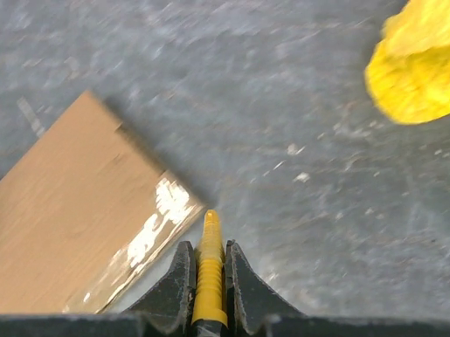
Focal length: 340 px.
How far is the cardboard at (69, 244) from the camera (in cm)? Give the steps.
Real span ≈ 12.7 cm
Edges: (2, 178), (118, 292)
Apparent span = √((118 − 2)² + (292 − 178)²) = 163 px
Distance = focal length × real span / apparent span = 340 × 12.7 / 163 = 26.5 cm
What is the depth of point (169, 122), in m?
0.293
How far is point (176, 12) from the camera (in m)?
0.289
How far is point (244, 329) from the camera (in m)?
0.061
